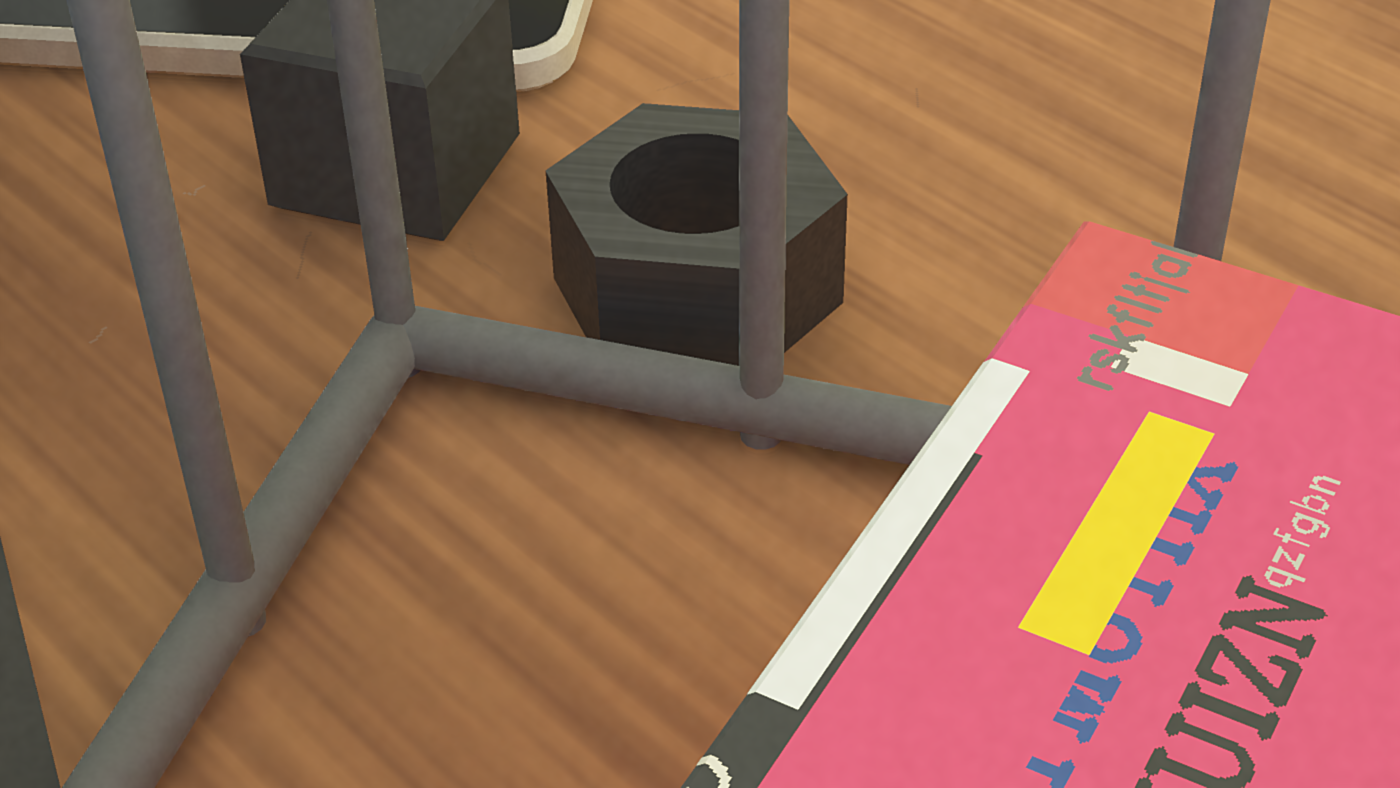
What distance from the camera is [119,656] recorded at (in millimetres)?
266

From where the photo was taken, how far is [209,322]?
1.034 feet

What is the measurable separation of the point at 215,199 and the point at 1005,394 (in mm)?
185

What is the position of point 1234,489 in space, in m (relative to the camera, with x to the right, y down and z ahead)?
(0.046, 0.008, 0.180)

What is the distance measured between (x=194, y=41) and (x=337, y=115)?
2.18 inches

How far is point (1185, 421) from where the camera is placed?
0.19m

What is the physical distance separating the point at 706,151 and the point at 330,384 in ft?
0.23

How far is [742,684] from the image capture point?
0.26 m

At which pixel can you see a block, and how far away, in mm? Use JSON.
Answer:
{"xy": [427, 99], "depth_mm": 310}

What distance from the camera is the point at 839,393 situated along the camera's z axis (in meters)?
0.28

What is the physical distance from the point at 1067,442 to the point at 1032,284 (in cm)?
13.7

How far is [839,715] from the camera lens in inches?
6.38

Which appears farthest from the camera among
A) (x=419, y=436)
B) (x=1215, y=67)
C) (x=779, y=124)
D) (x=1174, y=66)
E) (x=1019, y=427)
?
(x=1174, y=66)

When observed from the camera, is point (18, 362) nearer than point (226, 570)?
No

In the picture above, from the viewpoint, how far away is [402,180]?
1.056ft

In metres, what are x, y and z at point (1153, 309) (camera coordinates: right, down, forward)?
(0.043, -0.008, 0.198)

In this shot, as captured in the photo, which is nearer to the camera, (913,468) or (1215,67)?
(913,468)

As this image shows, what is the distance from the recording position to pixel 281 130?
1.061 feet
